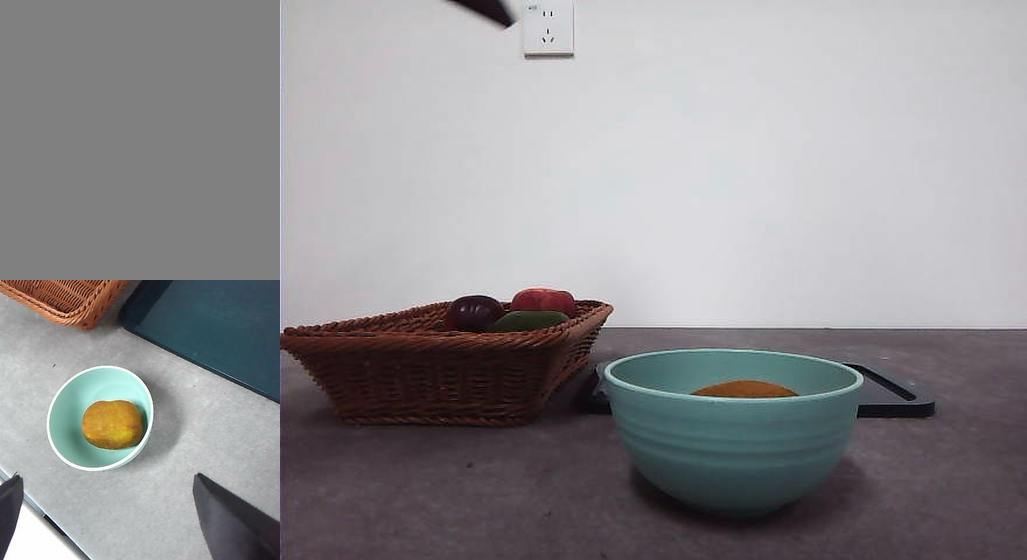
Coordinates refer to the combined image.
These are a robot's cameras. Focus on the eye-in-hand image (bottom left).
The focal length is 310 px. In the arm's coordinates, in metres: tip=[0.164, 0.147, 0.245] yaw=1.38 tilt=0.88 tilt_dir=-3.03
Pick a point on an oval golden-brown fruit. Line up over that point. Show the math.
Oval golden-brown fruit: at (112, 424)
Spot straight below the gripper: (180, 532)
Gap right in the picture ≈ -0.056 m
Gap up in the picture ≈ 0.104 m
Picture right, in the arm's axes = (cos(yaw), sin(yaw)) = (cos(1.38), sin(1.38)) = (0.190, 0.982)
Picture up, in the arm's axes = (-sin(yaw), cos(yaw)) = (-0.982, 0.190)
Move = gap right × picture right + gap up × picture up = -0.056 × (0.190, 0.982) + 0.104 × (-0.982, 0.190) = (-0.113, -0.035) m
New position = tip + move = (0.164, 0.147) + (-0.113, -0.035) = (0.051, 0.112) m
Distance to move = √((-0.113)² + (-0.035)²) = 0.118 m
Already lined up (within 0.02 m)? 0.118 ≥ 0.02, so no
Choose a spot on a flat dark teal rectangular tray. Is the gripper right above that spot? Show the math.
Flat dark teal rectangular tray: at (226, 322)
Spot straight below the gripper: (180, 532)
Gap right in the picture ≈ 0.079 m
Gap up in the picture ≈ 0.238 m
Picture right, in the arm's axes = (cos(yaw), sin(yaw)) = (cos(1.38), sin(1.38)) = (0.190, 0.982)
Picture up, in the arm's axes = (-sin(yaw), cos(yaw)) = (-0.982, 0.190)
Move = gap right × picture right + gap up × picture up = 0.079 × (0.190, 0.982) + 0.238 × (-0.982, 0.190) = (-0.219, 0.123) m
New position = tip + move = (0.164, 0.147) + (-0.219, 0.123) = (-0.055, 0.270) m
Distance to move = √((-0.219)² + 0.123²) = 0.251 m
Lined up (within 0.02 m)? 0.251 ≥ 0.02, so no
